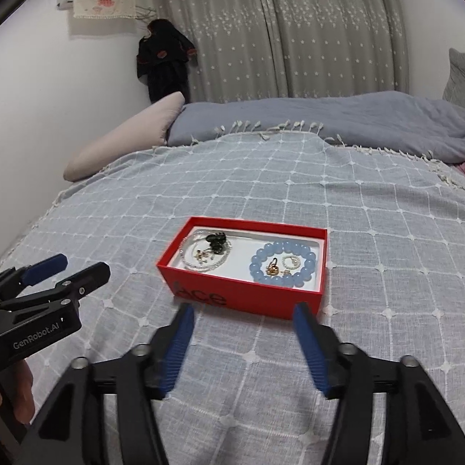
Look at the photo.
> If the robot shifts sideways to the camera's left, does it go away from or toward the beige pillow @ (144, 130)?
Toward
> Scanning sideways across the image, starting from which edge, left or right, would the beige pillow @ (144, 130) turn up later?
Right
